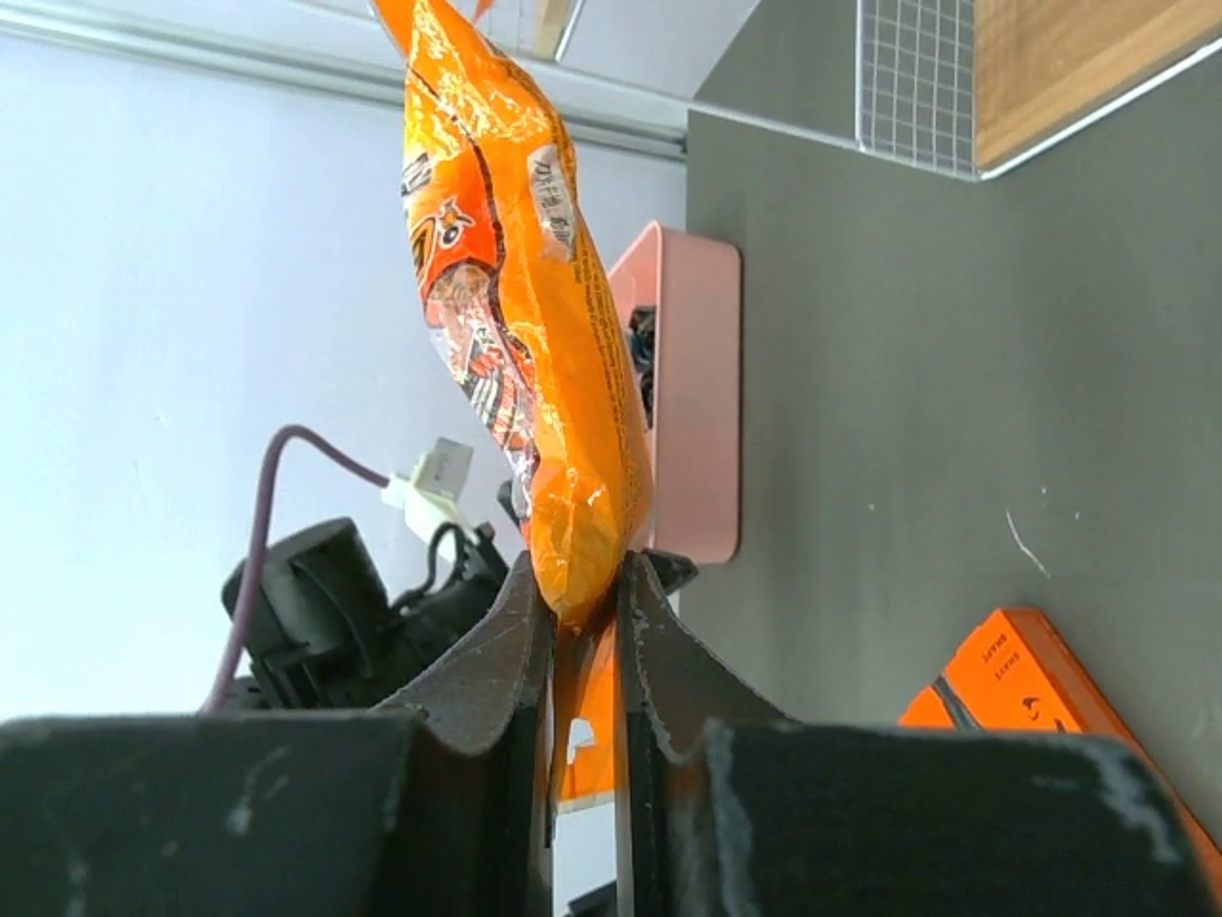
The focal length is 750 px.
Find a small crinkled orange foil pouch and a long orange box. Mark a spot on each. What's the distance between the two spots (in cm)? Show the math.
Small crinkled orange foil pouch: at (516, 295), depth ~ 11.9 cm
Long orange box: at (1012, 677), depth ~ 32.7 cm
Offset in the image plane ~ 22.7 cm
Depth offset = 32.7 - 11.9 = 20.8 cm
Distance = sqrt(offset in the image plane**2 + depth offset**2) = sqrt(22.7**2 + 20.8**2) = 30.8 cm
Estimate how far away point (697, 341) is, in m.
0.64
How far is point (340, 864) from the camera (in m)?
0.03
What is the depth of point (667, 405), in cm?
61.9
